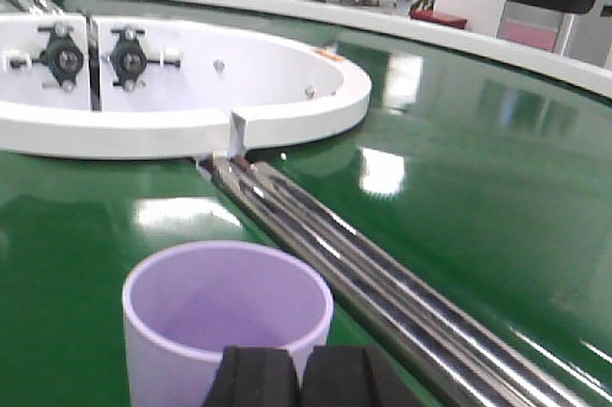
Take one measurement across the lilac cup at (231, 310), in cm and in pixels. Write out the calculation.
True size: about 8.2 cm
Endpoints: (129, 383), (301, 262)
Apparent size = sqrt((301 - 129)^2 + (383 - 262)^2) = 210 px
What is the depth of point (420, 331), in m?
0.405
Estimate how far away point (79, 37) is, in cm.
101.1
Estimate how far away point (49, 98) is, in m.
1.021
